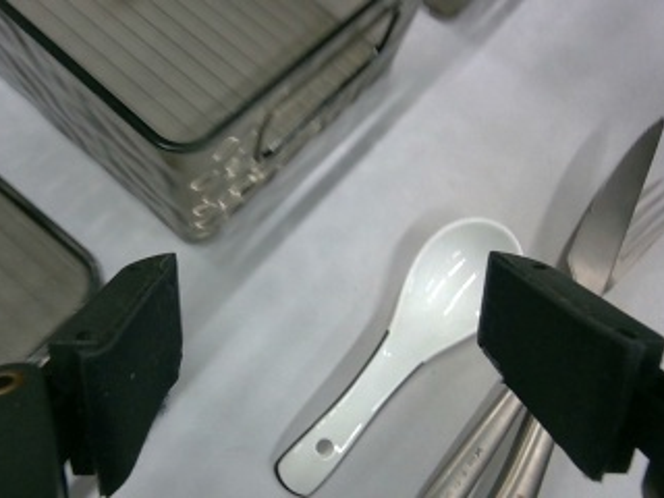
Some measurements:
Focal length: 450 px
Q: Distance of the surface at column 517, row 297 relative to the surface at column 384, row 241 in centimetres? A rough figure will do. Tell me briefly.
A: Around 12 centimetres, point to point.
Q: quick q: the spoon at column 418, row 335 under 26 centimetres from the cam?
A: Yes.
Q: What's farther from the viewpoint: the surface at column 36, row 40 or the surface at column 517, row 297? Answer in a sentence.
A: The farther one is the surface at column 36, row 40.
Q: closest to cam between the surface at column 621, row 461 and the surface at column 200, row 457? Answer in a sentence.
A: The surface at column 621, row 461 is nearer.
Q: Depth reading at the surface at column 210, row 88 in centimetres? A rough figure will do. Tell me briefly.
A: Approximately 21 centimetres.
Q: Judging from the image, how far is the surface at column 210, row 88 from the spoon at column 418, row 335 in centimetres? A rough figure will do. Tell me briefly.
A: About 15 centimetres apart.
Q: How much distance lies between the surface at column 36, row 40 and the surface at column 621, row 461, point to point in centimetres? A rough figure will do. Tell me briefly.
A: Roughly 16 centimetres.
